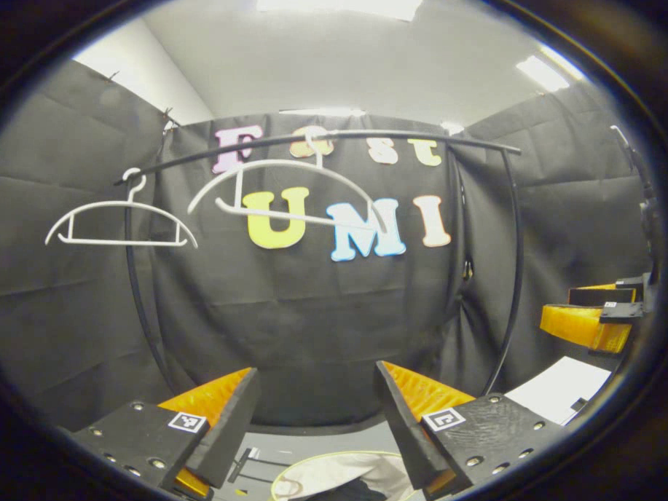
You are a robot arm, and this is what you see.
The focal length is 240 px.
Find the distance between the spot at pixel (433, 253) and the camera. Measure in centimetres. Roughly 109.2 cm from the viewpoint.
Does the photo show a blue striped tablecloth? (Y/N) N
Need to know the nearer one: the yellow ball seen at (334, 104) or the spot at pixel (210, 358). I can't answer that: there isn't a yellow ball in the photo.
Which one is closer to the lens, the spot at pixel (395, 197) or the spot at pixel (316, 95), in this image? The spot at pixel (395, 197) is the nearer one.
Could you tell me how far apart the spot at pixel (339, 115) and the black rail seen at (406, 135) really are in centimetres? 107.1 cm
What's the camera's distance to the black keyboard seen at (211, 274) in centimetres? I can't spot any black keyboard.
